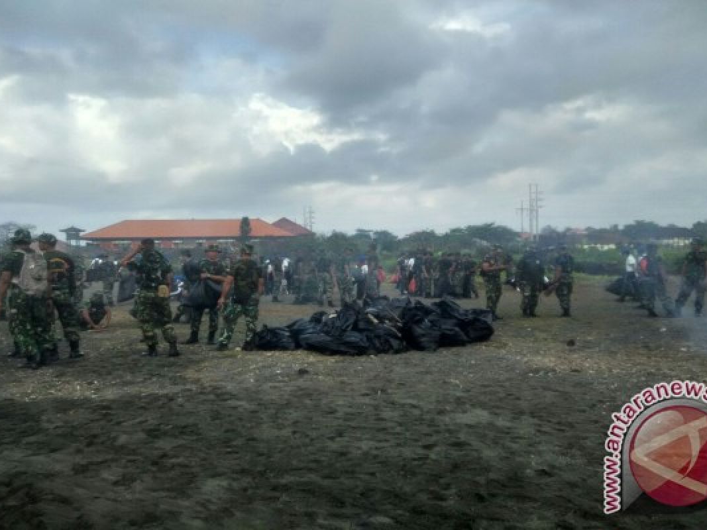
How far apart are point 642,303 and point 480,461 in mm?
11922

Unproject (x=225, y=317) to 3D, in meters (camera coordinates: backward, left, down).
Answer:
(-9.10, 2.19, 0.91)

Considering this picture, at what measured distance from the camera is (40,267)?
7526mm

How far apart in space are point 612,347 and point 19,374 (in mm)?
9185

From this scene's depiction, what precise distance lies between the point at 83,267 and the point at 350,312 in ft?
30.1

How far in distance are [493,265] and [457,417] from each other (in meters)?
8.29

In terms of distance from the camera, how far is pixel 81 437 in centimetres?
454

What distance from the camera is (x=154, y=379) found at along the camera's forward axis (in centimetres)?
684

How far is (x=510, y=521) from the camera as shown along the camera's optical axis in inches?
121

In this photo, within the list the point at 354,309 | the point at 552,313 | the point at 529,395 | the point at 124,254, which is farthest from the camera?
the point at 124,254

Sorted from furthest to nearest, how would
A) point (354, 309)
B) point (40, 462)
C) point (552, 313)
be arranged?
point (552, 313)
point (354, 309)
point (40, 462)

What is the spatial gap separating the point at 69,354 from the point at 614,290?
52.3 feet

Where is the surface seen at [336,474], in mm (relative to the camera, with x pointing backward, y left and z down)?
(-3763, 117, 1493)

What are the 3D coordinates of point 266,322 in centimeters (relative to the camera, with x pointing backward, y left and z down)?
(-1301, 215, 143)

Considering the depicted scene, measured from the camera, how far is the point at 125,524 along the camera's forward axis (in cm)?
296

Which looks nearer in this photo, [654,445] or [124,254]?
[654,445]

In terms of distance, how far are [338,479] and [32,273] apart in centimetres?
592

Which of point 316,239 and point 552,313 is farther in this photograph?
point 316,239

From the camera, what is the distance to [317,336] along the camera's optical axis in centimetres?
898

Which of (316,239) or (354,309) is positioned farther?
(316,239)

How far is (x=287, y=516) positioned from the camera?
3.13 metres

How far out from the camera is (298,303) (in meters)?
18.3

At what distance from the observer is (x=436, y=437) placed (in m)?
4.54
